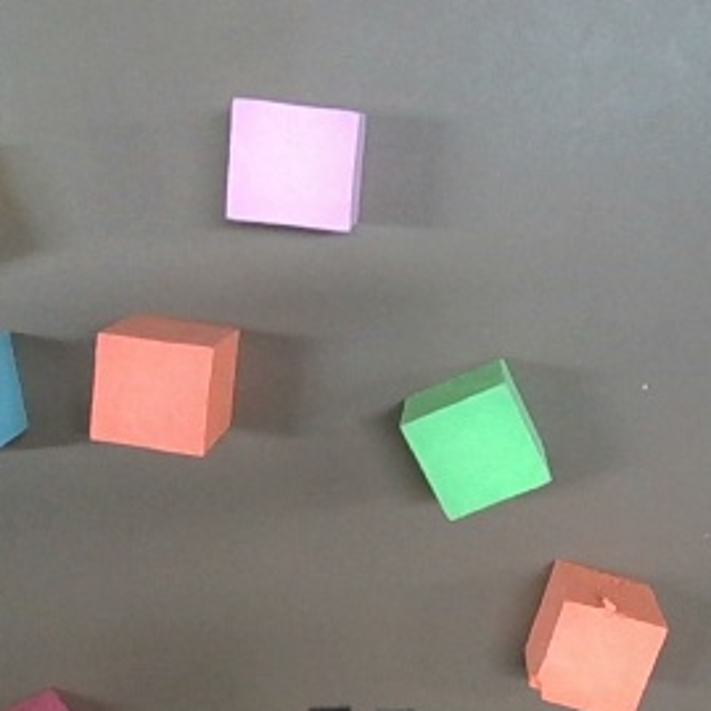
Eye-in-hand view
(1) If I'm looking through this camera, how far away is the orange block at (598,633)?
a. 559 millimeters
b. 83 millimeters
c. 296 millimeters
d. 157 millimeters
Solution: a. 559 millimeters
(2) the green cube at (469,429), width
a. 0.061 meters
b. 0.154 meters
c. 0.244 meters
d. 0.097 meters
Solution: a. 0.061 meters
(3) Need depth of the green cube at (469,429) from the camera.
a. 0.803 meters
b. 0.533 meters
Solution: b. 0.533 meters
